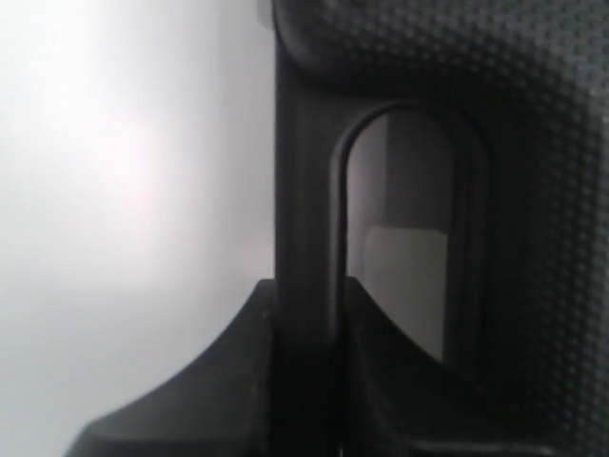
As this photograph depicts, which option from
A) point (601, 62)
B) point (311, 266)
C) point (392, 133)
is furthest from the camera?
point (392, 133)

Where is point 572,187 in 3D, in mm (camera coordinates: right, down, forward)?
(37, -3, 66)

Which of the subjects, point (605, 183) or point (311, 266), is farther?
point (311, 266)

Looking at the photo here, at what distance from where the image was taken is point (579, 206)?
0.066 m

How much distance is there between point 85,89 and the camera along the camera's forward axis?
0.427 ft

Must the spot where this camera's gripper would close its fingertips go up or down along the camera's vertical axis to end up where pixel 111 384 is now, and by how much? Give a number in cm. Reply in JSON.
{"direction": "down", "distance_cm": 2.1}

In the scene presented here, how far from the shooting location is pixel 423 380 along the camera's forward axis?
0.071 m

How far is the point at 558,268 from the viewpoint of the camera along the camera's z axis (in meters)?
0.069

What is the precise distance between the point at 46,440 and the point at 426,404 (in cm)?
13.4

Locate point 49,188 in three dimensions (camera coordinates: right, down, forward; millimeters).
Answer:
(-73, -6, 135)

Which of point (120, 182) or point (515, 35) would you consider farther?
point (120, 182)

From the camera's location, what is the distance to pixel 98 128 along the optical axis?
0.131 meters

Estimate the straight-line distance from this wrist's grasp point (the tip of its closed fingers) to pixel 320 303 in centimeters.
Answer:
3.3

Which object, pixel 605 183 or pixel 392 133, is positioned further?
pixel 392 133

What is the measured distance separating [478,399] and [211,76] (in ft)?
0.326

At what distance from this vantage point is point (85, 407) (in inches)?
5.61

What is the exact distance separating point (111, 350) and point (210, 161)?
0.064m

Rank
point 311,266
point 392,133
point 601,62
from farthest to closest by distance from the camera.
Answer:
point 392,133, point 311,266, point 601,62

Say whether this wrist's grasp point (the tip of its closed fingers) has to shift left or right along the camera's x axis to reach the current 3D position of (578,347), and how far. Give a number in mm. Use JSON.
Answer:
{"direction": "right", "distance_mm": 39}

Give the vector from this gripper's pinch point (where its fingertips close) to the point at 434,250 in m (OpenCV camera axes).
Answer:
(0.033, -0.020, 0.006)

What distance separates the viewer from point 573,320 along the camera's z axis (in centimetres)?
6.9

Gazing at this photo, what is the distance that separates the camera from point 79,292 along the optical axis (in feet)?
0.453

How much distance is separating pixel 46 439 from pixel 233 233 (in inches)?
3.49

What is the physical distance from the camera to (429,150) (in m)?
0.122

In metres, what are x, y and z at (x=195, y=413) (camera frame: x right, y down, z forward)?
(-0.014, 0.026, 0.059)

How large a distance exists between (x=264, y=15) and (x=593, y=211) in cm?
9.2

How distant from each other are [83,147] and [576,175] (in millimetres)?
121
